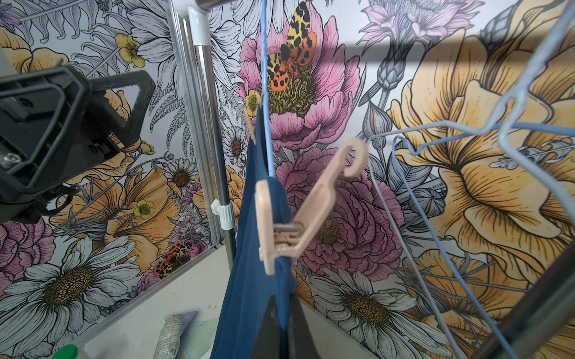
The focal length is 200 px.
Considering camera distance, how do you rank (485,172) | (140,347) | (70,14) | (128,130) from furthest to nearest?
(140,347), (70,14), (485,172), (128,130)

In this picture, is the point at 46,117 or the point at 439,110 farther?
the point at 439,110

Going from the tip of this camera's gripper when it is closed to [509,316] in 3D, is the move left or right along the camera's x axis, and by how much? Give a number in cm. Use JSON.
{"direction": "right", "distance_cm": 15.8}

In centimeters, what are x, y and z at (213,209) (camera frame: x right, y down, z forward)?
(-13.4, 3.9, 39.1)

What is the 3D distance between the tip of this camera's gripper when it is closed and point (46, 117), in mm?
194

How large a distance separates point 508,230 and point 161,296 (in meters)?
0.86

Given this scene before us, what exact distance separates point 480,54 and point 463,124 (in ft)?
0.26

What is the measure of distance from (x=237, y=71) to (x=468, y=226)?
56.2 cm

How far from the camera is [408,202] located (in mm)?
361

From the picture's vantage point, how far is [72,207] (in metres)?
0.50

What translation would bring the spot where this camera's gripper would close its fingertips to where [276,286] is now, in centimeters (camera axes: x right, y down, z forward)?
(-0.3, -1.0, -0.5)

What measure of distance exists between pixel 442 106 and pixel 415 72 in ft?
0.20

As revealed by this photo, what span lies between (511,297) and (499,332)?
0.27m

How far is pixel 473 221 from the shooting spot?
0.31 metres

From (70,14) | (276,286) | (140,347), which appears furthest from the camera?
(140,347)

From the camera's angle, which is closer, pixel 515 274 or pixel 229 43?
pixel 515 274

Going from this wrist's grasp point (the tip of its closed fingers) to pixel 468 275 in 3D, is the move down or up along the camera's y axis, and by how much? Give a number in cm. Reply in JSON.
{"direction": "down", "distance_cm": 8.7}

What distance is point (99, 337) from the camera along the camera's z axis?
55.5 centimetres

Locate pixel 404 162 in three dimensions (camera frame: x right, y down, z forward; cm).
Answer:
(20.9, -4.1, 34.4)

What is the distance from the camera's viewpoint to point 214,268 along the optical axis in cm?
75.5

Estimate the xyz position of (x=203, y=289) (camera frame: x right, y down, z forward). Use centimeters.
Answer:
(-26.9, 32.3, 68.5)

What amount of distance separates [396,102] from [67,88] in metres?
0.38

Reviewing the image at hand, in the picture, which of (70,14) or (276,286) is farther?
(70,14)

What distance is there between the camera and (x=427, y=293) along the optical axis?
0.39 m

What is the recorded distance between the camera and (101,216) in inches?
21.77

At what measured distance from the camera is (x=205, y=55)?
0.881 ft

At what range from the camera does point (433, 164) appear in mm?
319
